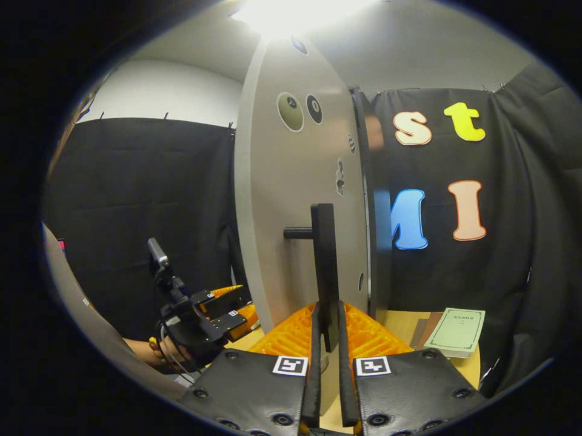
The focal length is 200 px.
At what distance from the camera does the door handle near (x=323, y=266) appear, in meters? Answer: 0.123 meters
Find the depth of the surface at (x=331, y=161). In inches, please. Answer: 9.5 inches
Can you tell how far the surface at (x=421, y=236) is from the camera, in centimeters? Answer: 70.1 centimeters
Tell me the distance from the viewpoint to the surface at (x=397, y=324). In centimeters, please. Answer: 59.2 centimeters
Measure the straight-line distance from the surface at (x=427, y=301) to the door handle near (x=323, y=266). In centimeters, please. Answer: 91.8 centimeters
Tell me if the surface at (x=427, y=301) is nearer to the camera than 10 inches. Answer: no
